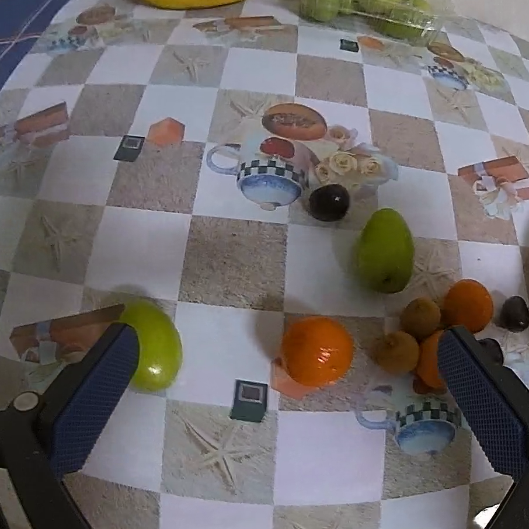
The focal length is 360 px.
Prompt: how far apart the green mango located at 387,245 and the orange located at 315,343
A) 119 millimetres B) 75 millimetres C) 47 millimetres D) 30 millimetres
Response: B

Prompt: Check whether the width of the green mango located at 387,245 is under 15 millimetres.
A) Yes B) No
Response: B

Prompt: From this vantage point, how far off is the orange located at 315,343?
A) 119 millimetres B) 78 millimetres C) 181 millimetres D) 52 millimetres
Response: C

